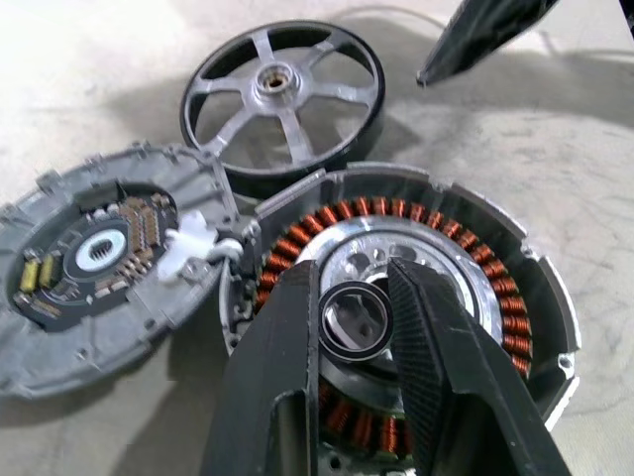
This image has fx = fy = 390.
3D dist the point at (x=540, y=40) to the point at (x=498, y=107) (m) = 0.090
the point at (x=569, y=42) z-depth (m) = 0.246
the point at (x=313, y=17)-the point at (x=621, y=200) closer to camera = point at (x=621, y=200)
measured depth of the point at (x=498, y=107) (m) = 0.197
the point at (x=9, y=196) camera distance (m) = 0.140
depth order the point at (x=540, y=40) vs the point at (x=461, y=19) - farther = point at (x=540, y=40)
